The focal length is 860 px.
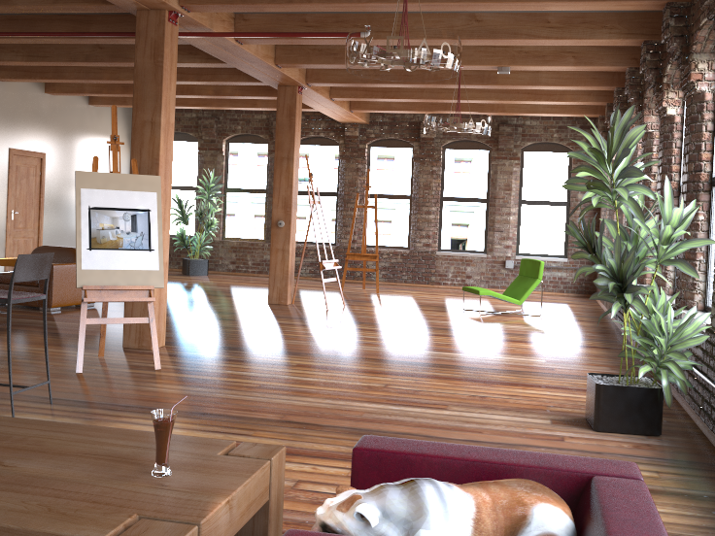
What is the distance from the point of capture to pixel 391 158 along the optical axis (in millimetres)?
16788

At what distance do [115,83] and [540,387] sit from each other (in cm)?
982

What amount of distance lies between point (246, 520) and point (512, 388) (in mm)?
4662

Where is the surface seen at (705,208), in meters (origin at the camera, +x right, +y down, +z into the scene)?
(2.70, -0.47, 6.70)

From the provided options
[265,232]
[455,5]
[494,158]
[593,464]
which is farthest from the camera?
[265,232]

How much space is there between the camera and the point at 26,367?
674cm

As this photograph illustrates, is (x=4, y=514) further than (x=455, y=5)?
No

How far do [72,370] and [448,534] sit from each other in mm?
5166

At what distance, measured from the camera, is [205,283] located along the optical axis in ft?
49.5

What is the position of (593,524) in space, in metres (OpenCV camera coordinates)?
(0.59, 0.64, 2.19)

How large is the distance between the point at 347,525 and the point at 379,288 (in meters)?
13.4

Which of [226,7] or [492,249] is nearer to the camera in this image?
[226,7]

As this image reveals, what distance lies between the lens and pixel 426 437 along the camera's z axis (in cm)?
521

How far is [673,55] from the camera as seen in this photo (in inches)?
272

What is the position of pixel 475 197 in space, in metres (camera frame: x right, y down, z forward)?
(2.26, -1.35, 16.49)

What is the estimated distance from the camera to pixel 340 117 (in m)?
15.7

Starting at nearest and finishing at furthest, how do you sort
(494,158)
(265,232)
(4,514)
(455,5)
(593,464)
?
(4,514) < (593,464) < (455,5) < (494,158) < (265,232)

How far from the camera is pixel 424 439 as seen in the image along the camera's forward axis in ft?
16.9

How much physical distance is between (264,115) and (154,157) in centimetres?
953

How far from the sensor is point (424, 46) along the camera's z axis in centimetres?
551

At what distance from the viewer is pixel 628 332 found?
5.65 m

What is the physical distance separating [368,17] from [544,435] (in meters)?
5.02

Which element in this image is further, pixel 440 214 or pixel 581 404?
pixel 440 214
